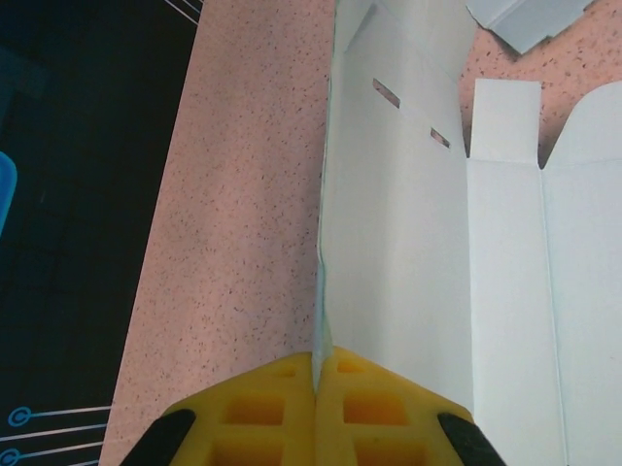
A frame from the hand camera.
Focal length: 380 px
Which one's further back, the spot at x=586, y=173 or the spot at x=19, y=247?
spot at x=19, y=247
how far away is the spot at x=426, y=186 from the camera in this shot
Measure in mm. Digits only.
181
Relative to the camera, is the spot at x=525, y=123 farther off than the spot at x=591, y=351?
Yes.
